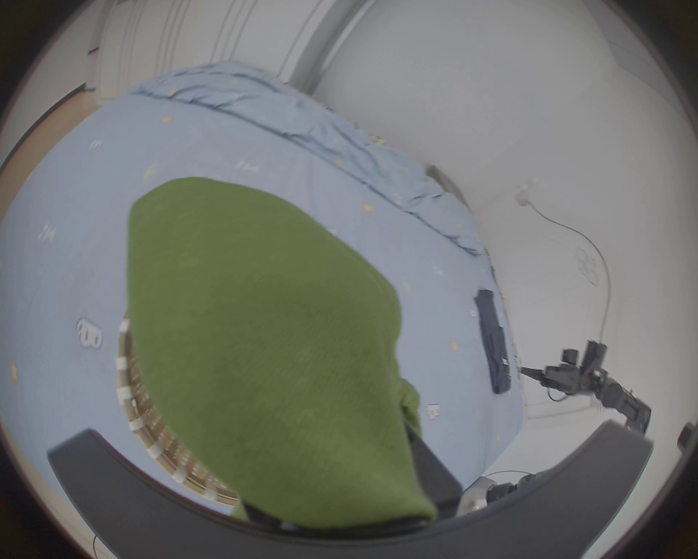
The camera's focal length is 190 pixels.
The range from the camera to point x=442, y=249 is 68.9 cm.
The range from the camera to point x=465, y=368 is 46.6 cm.
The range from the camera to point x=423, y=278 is 51.2 cm.
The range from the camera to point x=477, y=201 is 132.0 cm.
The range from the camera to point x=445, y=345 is 45.2 cm.
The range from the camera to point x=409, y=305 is 43.1 cm.
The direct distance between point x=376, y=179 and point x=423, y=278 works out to 35.6 cm.
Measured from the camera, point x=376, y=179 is 57.5 cm away.
